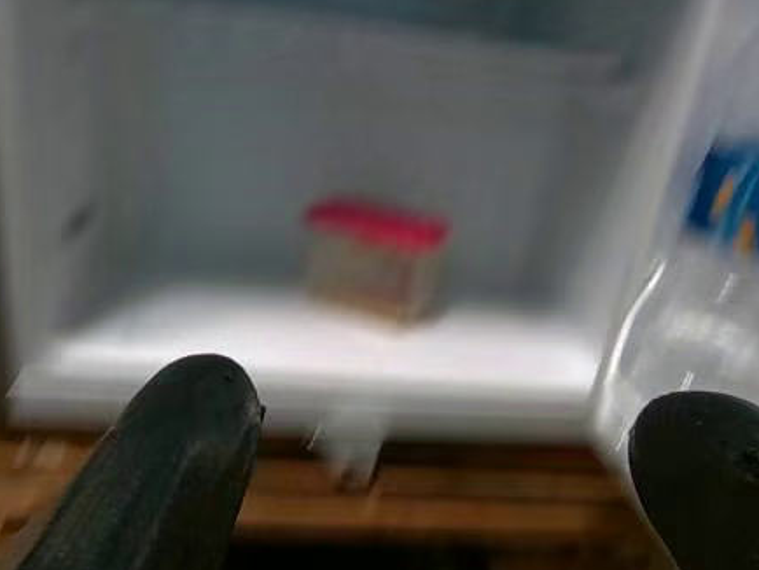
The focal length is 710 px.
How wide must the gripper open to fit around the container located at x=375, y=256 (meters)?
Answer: 0.090 m
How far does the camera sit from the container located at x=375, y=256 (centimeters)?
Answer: 46.6 cm
